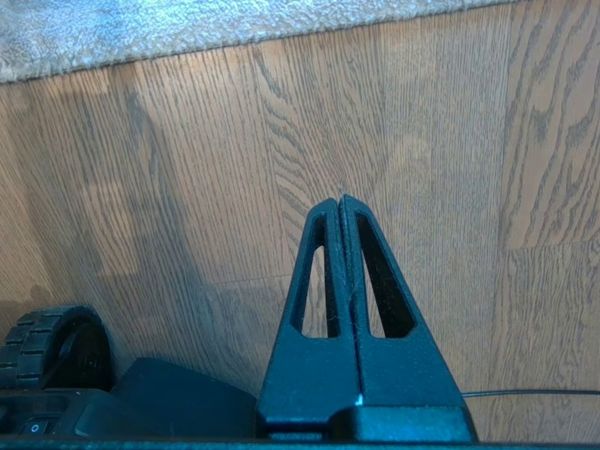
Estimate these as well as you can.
**Question:** What distance is the spot at pixel (507,300) from the camera at? Use centimetres. Reply in plain English.
**Answer:** The range from the camera to the spot at pixel (507,300) is 50.3cm.

**Question:** distance from camera to the spot at pixel (382,206)? Use centimetres. Reply in plain English.
**Answer:** Relative to the camera, the spot at pixel (382,206) sits at a depth of 46.2cm.

**Question:** the depth at the spot at pixel (523,377)? Use centimetres. Reply in plain English.
**Answer:** From the lens, the spot at pixel (523,377) is about 55.3cm away.

**Question:** Depth estimate for the spot at pixel (0,130), please. Use centimetres. Reply in plain English.
**Answer:** The range from the camera to the spot at pixel (0,130) is 44.5cm.

